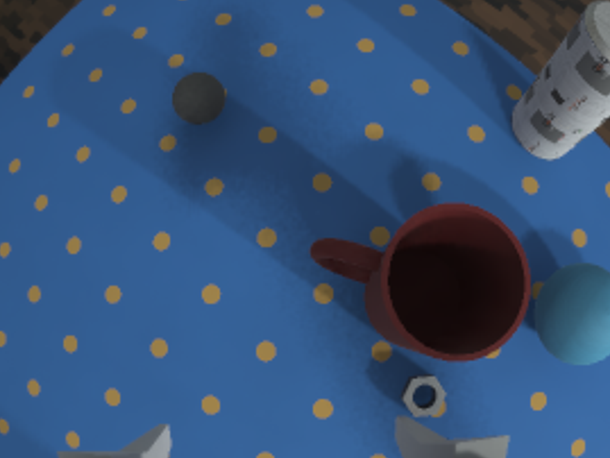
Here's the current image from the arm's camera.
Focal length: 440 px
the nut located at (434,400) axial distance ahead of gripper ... 0.142 m.
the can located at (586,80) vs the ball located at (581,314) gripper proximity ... The ball.
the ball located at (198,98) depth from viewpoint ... 0.286 m.
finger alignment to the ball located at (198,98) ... 0.056 m to the left, 0.146 m up.
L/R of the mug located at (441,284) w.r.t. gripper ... Right.
